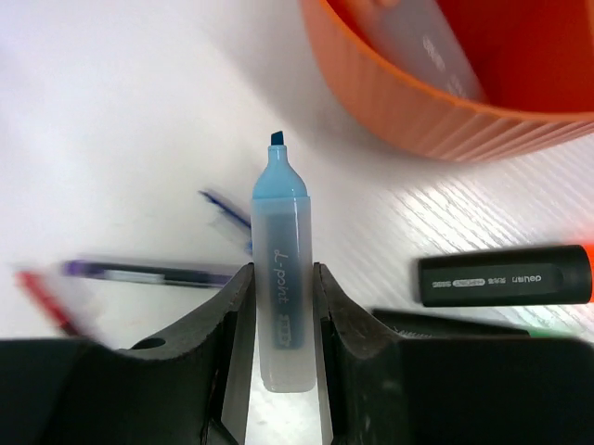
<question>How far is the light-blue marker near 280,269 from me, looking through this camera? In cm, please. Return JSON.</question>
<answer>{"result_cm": 14.0}</answer>
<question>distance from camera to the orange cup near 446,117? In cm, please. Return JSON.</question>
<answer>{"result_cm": 10.6}</answer>
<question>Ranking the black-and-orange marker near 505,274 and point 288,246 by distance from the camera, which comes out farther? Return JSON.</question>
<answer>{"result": "black-and-orange marker near 505,274"}</answer>
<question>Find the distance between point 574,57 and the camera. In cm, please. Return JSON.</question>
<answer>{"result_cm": 9.8}</answer>
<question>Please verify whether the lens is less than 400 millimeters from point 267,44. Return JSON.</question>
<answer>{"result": true}</answer>
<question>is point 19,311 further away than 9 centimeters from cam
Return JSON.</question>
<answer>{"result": true}</answer>
